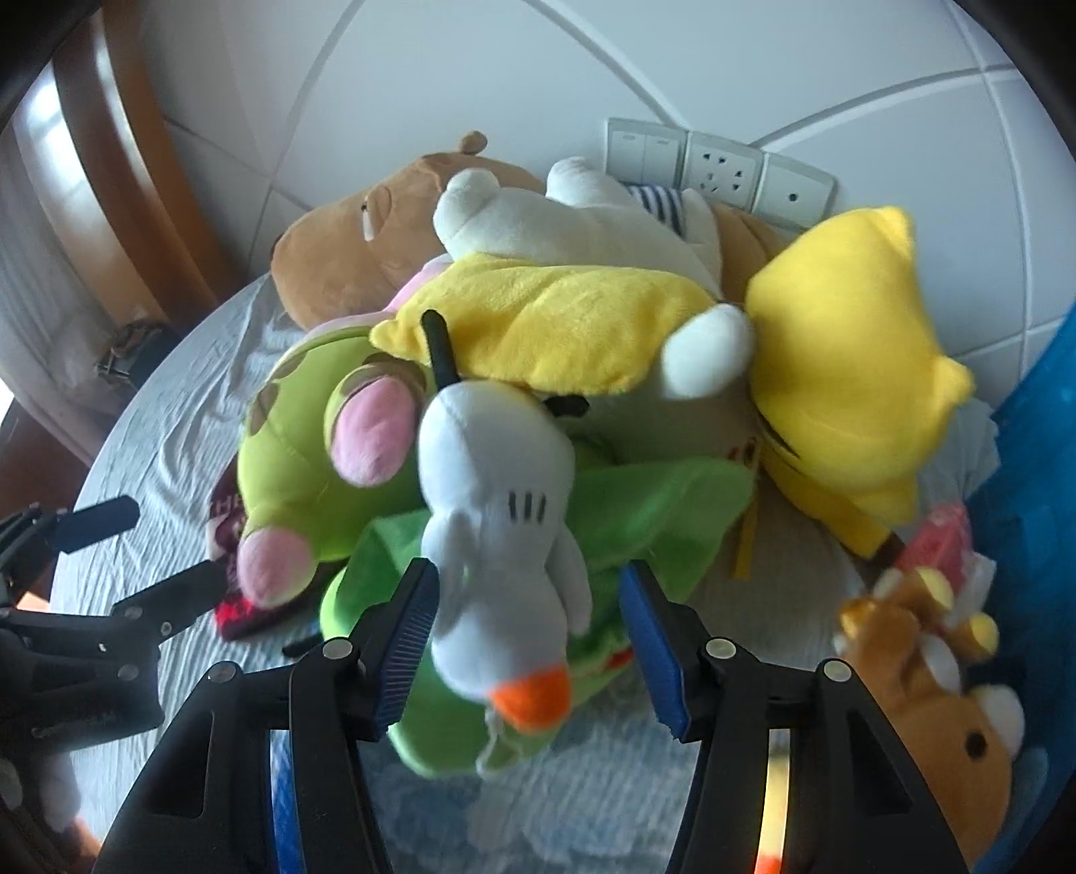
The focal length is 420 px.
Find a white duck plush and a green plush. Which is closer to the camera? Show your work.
White duck plush: at (497, 539), depth: about 12.6 cm
Green plush: at (644, 518), depth: about 14.7 cm
Depths: 12.6 < 14.7
Closer to the camera: white duck plush
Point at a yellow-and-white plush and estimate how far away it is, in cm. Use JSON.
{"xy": [558, 330], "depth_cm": 13.5}
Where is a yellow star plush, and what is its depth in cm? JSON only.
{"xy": [840, 376], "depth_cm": 13.0}
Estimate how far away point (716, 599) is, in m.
0.259
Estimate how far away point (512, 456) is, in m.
0.132
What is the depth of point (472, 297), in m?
0.143
